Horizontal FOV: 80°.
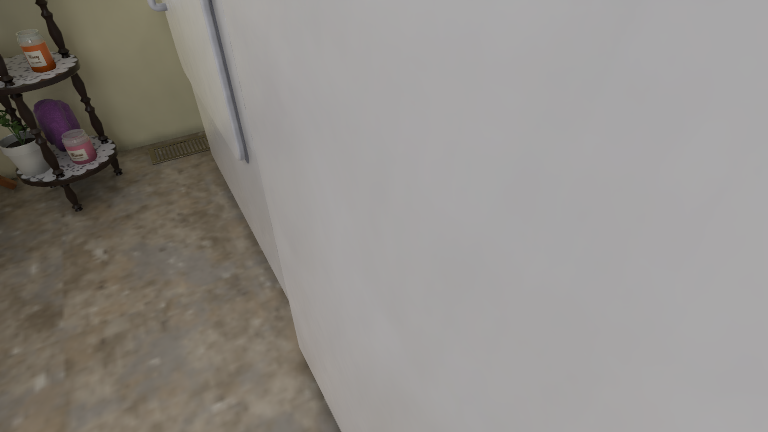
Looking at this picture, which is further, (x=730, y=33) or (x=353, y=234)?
(x=353, y=234)

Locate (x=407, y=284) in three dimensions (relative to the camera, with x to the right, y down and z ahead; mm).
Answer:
(16, 46, 307)

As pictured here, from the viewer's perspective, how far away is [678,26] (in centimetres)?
10.7

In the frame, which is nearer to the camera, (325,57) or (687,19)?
(687,19)

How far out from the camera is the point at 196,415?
0.86m

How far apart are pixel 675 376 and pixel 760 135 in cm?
7.8

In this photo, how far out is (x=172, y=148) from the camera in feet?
5.40

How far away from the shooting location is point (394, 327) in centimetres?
36.0

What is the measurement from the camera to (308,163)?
426 mm

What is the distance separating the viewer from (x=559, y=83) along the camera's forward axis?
142mm

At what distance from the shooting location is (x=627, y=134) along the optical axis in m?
0.13

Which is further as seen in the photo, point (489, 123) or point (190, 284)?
point (190, 284)

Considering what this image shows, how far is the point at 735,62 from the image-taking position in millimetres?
99

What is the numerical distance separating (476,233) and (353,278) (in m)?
0.22

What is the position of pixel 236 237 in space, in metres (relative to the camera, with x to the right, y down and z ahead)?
(-0.404, 0.059, 1.260)

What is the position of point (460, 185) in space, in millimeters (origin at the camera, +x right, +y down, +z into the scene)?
(35, -14, 210)

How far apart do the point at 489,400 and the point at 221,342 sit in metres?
0.86

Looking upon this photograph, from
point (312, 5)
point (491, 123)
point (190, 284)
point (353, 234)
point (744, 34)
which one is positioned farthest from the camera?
point (190, 284)

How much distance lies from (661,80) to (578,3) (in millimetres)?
32

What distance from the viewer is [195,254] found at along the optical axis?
121.0cm

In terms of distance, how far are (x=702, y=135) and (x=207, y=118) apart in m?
1.35

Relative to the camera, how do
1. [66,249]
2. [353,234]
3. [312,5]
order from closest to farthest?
[312,5], [353,234], [66,249]

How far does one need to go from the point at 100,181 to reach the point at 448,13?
1.61m
